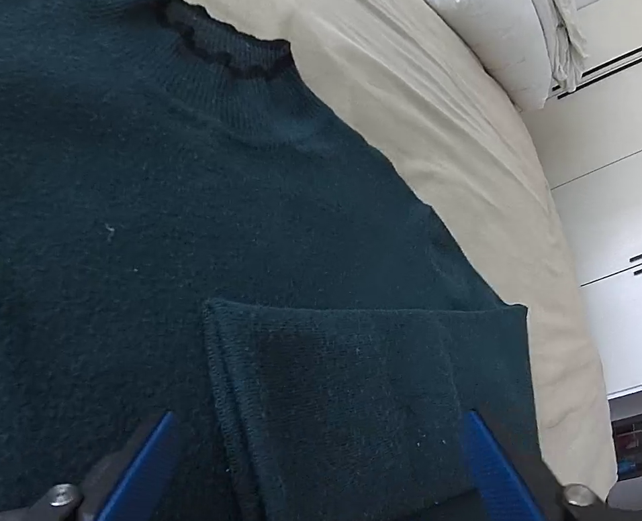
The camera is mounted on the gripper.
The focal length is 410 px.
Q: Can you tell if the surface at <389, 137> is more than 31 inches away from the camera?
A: No.
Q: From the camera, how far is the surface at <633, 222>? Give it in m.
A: Estimated at 1.416 meters.
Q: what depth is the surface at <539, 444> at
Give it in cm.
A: The depth is 37.9 centimeters.
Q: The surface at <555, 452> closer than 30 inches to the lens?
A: Yes.
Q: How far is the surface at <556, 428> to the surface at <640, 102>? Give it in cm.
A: Looks like 186.5 centimeters.
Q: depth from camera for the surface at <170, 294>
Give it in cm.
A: About 14.2 centimeters.
